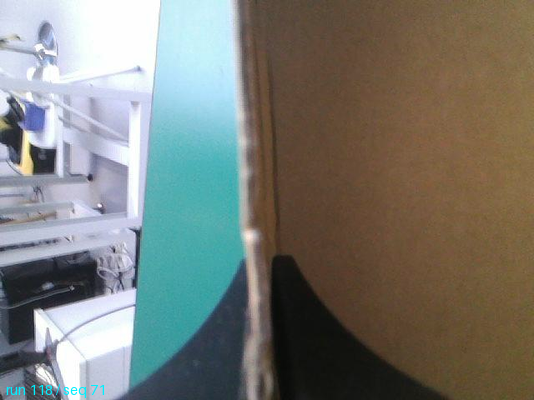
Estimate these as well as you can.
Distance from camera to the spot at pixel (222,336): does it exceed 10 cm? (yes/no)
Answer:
no
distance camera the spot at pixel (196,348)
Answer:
The depth is 7.4 cm.
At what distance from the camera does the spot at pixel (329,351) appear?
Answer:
7.1 cm from the camera.
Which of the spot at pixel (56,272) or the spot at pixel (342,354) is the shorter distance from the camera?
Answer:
That would be the spot at pixel (342,354).
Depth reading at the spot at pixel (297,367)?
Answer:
6.7 cm from the camera.
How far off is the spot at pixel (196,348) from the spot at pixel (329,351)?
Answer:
Roughly 2.3 cm.
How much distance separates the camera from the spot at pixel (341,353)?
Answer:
The spot at pixel (341,353) sits about 7.1 cm away.
